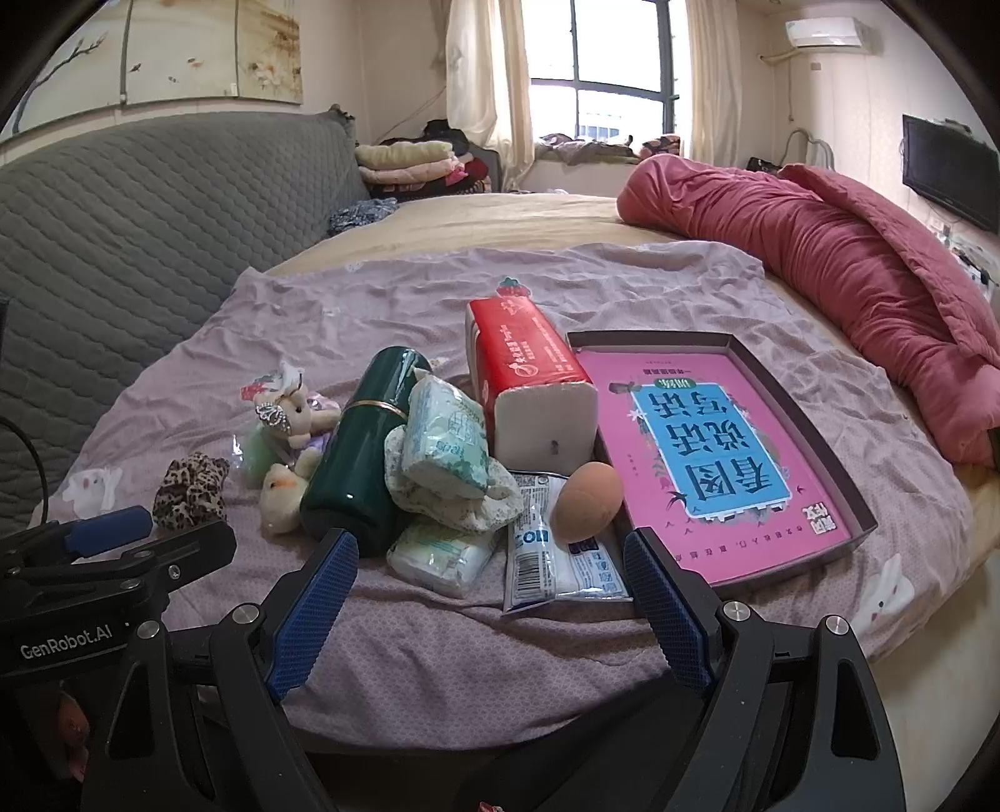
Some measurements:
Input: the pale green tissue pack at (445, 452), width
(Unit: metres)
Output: 0.051 metres
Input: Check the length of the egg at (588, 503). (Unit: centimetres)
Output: 5.6 centimetres
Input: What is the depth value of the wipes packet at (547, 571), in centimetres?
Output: 21.7 centimetres
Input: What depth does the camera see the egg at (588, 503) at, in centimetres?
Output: 22.8 centimetres
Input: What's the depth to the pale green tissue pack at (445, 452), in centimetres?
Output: 21.6 centimetres
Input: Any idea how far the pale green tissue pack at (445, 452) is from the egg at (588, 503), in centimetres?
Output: 9.1 centimetres
